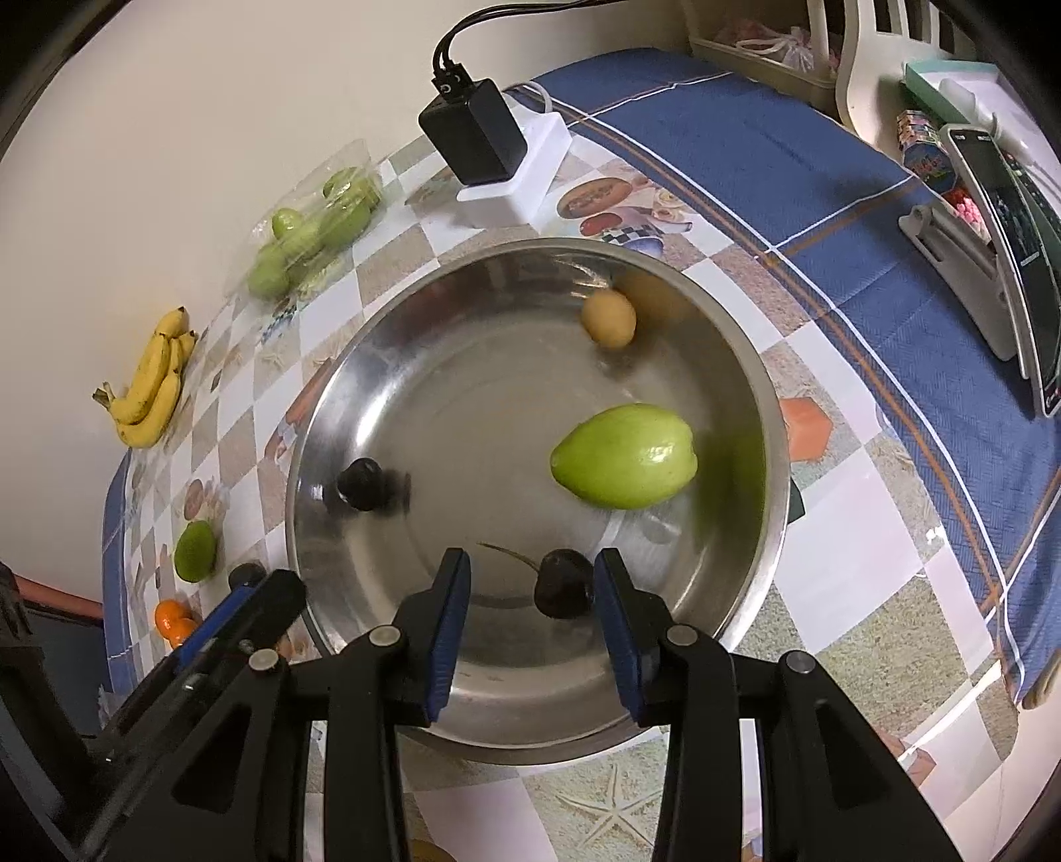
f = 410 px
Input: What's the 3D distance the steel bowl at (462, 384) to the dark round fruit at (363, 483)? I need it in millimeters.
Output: Just about 72 mm.
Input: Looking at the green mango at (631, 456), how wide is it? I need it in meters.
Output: 0.036 m wide.
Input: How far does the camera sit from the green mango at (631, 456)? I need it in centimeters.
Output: 13.2 cm from the camera.
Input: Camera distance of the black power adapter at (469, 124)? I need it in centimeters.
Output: Maybe 17.0 cm.
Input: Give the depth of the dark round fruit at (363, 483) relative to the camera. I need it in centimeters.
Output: It's 19.1 cm away.
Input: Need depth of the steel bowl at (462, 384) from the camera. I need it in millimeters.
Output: The camera is 207 mm from the steel bowl at (462, 384).
